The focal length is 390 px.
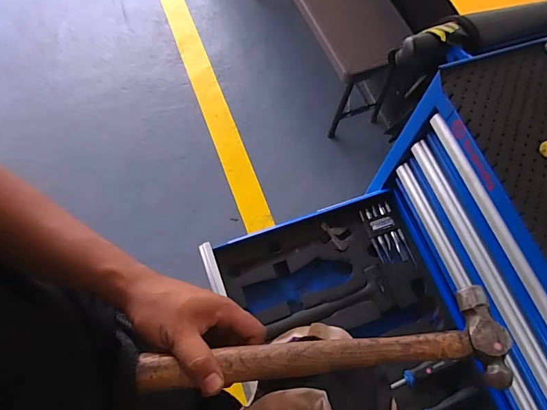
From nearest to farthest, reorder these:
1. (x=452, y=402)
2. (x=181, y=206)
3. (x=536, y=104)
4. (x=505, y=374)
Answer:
(x=505, y=374) < (x=536, y=104) < (x=452, y=402) < (x=181, y=206)

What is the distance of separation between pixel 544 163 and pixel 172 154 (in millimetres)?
1321

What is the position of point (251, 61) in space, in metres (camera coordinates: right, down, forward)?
(-0.090, -0.617, 1.714)

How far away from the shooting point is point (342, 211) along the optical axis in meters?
0.772

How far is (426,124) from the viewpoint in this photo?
592 mm

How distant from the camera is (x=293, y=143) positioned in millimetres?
1629

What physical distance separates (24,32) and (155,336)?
1885 millimetres

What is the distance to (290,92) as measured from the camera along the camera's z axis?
1680 millimetres

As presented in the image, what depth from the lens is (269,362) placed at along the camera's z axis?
13.52 inches

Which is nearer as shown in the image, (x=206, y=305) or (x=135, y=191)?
(x=206, y=305)

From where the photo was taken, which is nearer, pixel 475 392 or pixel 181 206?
pixel 475 392

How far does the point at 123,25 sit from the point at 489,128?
5.662 feet

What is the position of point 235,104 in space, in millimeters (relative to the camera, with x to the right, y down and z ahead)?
(-154, -420, 1667)

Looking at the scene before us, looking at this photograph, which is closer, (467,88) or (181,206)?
(467,88)

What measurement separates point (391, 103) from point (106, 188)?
45.34 inches

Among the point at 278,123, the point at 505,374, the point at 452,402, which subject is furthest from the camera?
the point at 278,123

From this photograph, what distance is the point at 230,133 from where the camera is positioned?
1600 millimetres

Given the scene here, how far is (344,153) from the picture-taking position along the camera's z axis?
159.2cm

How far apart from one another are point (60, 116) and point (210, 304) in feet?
5.302

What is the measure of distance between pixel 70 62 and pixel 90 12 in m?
0.300

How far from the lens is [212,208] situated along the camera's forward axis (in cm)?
147.2

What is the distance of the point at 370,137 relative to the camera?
1.579m

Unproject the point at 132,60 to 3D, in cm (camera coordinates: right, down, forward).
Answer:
(-58.9, -60.7, 170.6)
